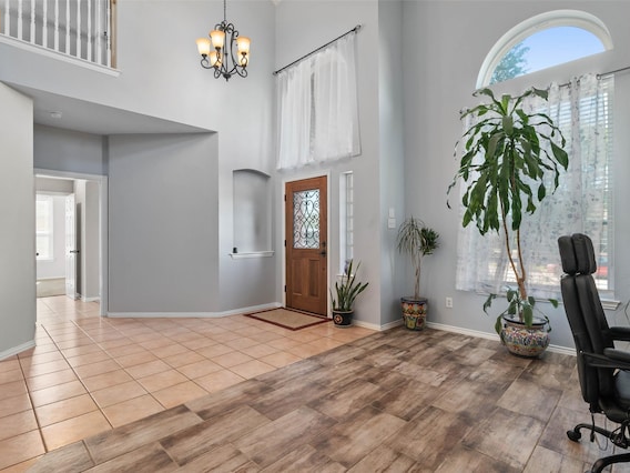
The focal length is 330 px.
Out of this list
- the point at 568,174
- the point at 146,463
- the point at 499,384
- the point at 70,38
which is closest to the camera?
the point at 146,463

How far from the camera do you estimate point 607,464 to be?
1671 mm

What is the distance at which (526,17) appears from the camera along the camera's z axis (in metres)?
3.71

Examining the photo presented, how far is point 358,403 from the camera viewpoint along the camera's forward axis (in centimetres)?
242

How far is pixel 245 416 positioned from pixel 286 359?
3.57 ft

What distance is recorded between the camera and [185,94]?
4.55m

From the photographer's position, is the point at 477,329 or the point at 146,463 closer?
the point at 146,463

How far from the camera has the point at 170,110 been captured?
4368 millimetres

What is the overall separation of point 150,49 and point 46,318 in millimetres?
4115

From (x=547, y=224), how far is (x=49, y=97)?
5433 millimetres

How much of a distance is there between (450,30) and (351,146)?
5.99 feet

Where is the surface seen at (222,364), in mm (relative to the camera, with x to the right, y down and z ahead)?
(-881, 1210, 3122)

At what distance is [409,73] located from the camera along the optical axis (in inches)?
180

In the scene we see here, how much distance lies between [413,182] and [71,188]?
23.8 ft

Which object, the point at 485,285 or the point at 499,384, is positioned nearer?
the point at 499,384

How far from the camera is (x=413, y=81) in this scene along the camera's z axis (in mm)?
4531

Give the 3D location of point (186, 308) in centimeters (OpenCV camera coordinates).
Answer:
(-193, 107, 494)

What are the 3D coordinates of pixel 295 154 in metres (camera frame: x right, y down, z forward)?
(-0.31, -1.27, 5.19)

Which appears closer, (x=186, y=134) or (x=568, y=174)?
(x=568, y=174)

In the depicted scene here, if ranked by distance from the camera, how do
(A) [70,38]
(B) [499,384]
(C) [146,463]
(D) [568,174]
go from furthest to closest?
1. (A) [70,38]
2. (D) [568,174]
3. (B) [499,384]
4. (C) [146,463]

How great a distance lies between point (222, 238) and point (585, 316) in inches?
167

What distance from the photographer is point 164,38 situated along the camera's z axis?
14.3 feet

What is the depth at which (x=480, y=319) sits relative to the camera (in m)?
4.02
